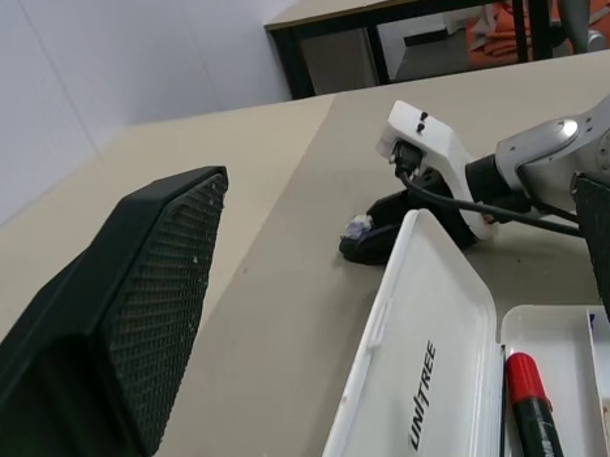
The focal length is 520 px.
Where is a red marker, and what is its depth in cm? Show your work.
Location: (532, 406)
Edge pixels: (515, 414), (551, 406)
Apparent size = sqrt((551 - 515)^2 + (414 - 406)^2) = 37 px
Actual size: about 1.8 cm
Distance from the camera = focal length * actual size / apparent size = 520 * 1.8 / 37 = 25.3 cm
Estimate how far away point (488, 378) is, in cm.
26.3
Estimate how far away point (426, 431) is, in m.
0.21
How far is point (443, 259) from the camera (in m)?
0.28
